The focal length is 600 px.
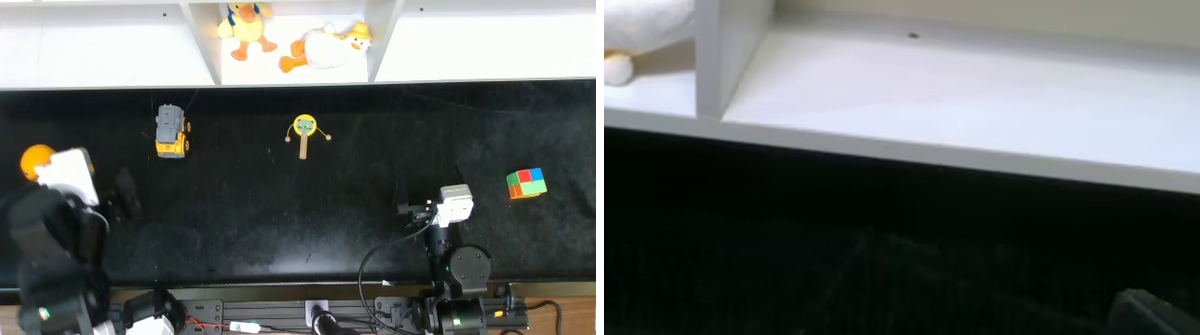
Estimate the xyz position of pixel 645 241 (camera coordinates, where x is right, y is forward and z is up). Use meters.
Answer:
(-0.159, 0.356, -0.046)

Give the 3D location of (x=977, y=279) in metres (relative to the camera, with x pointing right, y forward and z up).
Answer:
(0.043, 0.370, -0.066)

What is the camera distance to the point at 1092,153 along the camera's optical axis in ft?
1.08

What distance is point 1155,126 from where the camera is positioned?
368 mm

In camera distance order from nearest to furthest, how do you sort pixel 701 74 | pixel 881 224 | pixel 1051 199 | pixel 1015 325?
pixel 701 74 < pixel 1015 325 < pixel 881 224 < pixel 1051 199

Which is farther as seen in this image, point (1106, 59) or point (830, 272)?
point (1106, 59)

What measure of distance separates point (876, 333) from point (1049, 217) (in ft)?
0.55

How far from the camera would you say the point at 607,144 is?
43.6 cm

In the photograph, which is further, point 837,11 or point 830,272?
point 837,11

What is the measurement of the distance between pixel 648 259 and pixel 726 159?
0.380 ft

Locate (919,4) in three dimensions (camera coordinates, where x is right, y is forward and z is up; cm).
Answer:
(1.3, 45.3, 12.5)

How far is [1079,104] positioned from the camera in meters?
0.38

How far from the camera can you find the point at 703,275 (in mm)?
340

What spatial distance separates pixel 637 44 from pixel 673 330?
155 millimetres

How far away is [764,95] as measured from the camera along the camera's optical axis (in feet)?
1.09

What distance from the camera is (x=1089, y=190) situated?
46.2cm

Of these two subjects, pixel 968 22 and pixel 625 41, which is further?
pixel 968 22

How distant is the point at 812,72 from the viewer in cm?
36.7

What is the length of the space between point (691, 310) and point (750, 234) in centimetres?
6.9

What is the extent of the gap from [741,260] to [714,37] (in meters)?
0.14

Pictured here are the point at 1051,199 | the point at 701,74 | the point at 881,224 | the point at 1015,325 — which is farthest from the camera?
the point at 1051,199

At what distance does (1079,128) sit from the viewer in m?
0.35

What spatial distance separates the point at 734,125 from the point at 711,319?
10.4cm
